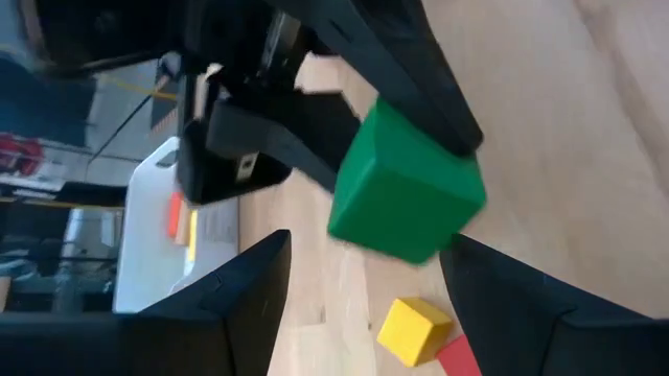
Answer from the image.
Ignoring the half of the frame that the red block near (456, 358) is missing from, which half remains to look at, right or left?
Right

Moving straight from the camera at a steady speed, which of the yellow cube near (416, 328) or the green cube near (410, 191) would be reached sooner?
The green cube

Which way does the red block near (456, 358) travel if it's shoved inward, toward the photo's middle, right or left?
Left

